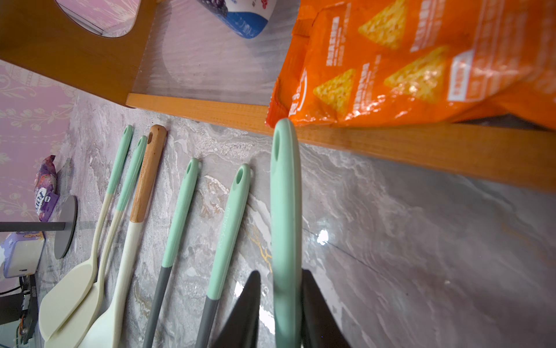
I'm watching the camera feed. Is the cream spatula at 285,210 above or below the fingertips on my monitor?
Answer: above
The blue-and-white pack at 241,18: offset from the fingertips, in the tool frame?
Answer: left by 3.2 cm, up by 12.0 cm and forward by 12.8 cm
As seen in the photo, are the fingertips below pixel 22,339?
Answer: no
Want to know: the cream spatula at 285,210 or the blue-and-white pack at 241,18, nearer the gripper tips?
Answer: the cream spatula
